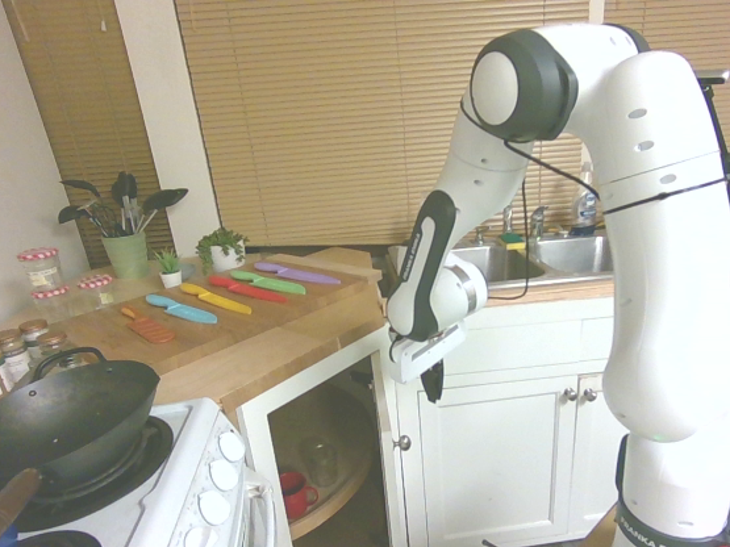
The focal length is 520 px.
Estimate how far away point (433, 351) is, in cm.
100.2
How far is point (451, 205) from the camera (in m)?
0.700
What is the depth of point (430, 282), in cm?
76.0
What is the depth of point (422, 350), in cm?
98.2
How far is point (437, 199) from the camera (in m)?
0.708
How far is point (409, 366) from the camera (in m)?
0.962
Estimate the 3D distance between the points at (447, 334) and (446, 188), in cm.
38.3
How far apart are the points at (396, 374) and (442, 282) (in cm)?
21.8
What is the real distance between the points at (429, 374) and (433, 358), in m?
0.037
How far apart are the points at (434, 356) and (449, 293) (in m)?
0.218
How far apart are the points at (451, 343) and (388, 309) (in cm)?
24.4
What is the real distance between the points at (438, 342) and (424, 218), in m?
0.339
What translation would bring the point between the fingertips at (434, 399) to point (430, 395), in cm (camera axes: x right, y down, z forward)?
-0.9, -1.1, -1.6
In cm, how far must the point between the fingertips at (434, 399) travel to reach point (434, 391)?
3.3
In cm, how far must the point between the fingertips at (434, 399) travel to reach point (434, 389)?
3.6
